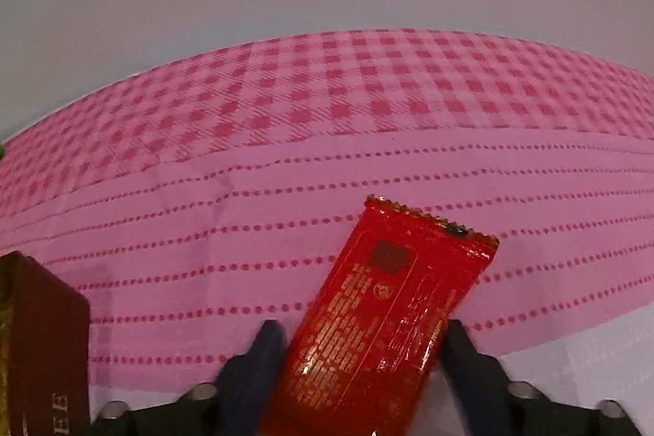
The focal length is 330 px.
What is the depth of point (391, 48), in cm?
26.0
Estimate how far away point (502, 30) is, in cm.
28.9
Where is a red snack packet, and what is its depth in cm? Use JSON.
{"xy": [361, 356], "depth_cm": 10.5}
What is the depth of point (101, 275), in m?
0.14
